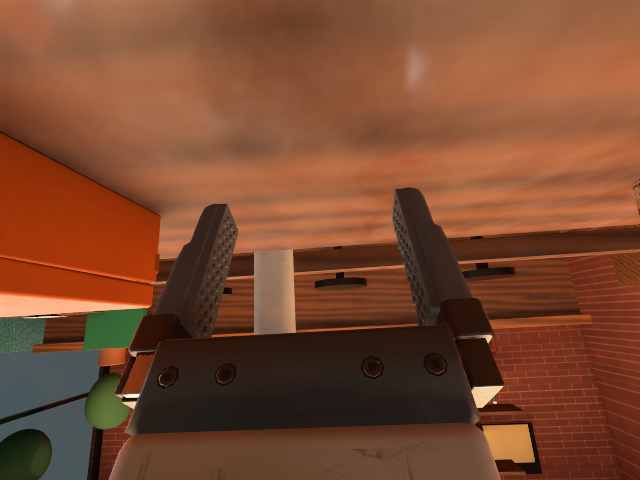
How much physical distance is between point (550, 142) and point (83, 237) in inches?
8.45

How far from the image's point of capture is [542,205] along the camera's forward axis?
0.22m

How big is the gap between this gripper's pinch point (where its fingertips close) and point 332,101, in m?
0.04

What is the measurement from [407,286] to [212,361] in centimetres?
222.8

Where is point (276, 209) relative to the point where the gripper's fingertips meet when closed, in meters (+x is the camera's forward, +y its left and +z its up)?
(0.070, 0.025, 0.008)

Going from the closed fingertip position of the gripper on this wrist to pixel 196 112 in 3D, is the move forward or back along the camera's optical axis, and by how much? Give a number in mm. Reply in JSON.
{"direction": "back", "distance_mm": 27}

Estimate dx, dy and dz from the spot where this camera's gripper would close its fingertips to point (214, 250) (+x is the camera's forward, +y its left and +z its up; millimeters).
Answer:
(-20, 35, -16)

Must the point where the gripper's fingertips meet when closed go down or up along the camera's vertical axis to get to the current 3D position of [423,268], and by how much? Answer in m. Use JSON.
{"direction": "down", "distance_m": 0.021}

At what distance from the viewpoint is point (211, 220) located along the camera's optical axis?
0.12 m

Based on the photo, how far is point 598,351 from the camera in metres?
3.50

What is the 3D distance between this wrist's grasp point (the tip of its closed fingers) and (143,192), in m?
0.10

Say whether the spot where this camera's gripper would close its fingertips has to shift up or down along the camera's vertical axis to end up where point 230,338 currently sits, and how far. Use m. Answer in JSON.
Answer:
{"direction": "down", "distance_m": 0.036}

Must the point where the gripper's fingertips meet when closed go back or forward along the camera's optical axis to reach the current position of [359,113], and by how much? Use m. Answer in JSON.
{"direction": "back", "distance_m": 0.021}

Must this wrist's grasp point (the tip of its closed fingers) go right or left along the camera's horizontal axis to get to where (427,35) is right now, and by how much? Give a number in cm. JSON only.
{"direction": "right", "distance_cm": 3.2}

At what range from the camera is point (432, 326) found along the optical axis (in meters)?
0.07

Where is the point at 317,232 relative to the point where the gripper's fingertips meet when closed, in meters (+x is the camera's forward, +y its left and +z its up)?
(0.131, -0.001, -0.006)

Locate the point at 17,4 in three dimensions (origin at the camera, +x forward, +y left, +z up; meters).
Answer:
(0.066, 0.066, 0.052)

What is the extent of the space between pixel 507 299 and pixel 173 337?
2452 millimetres

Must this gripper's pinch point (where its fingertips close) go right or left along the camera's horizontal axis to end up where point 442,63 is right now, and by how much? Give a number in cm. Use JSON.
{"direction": "right", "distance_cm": 3.9}

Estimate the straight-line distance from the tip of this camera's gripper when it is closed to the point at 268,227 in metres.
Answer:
0.12
